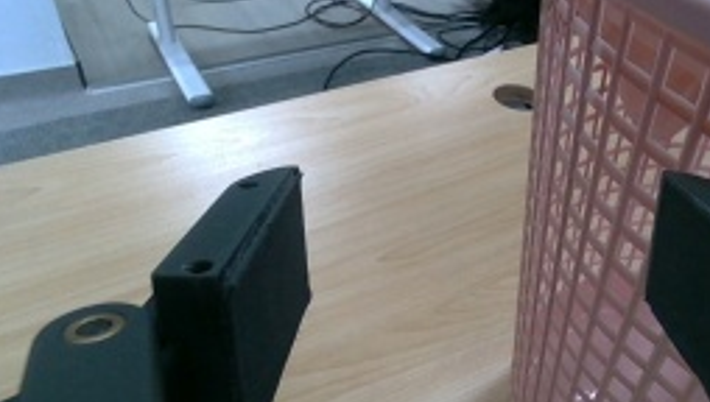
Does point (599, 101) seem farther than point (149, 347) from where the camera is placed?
Yes

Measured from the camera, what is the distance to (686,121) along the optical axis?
103 millimetres

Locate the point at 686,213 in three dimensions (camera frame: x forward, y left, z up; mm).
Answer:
(88, -51, -2)

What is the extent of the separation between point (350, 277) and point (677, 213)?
30.6 cm

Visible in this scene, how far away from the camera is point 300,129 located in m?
0.516

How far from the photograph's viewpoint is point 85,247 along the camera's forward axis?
0.408 metres

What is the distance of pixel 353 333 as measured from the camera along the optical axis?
35.3 centimetres

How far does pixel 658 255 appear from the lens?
98 mm

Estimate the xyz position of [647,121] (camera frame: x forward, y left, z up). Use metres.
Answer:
(0.122, -0.062, 0.017)

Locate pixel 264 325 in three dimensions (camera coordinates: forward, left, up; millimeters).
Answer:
(91, 13, -18)

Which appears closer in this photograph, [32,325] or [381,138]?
[32,325]

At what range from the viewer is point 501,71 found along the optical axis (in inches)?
23.99

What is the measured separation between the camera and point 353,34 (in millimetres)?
2090

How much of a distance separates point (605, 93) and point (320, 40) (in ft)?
6.520

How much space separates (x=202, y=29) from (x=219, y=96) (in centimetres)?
43.7

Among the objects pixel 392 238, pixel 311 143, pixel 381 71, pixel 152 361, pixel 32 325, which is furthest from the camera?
pixel 381 71

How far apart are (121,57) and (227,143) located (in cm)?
156.5

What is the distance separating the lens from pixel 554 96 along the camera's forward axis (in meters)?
0.158

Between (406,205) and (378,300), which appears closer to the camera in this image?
(378,300)

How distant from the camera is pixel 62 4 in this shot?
85.31 inches

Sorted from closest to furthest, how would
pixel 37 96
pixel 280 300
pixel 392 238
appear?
1. pixel 280 300
2. pixel 392 238
3. pixel 37 96

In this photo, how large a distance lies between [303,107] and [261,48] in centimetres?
153.0

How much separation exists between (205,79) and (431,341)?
161.5cm
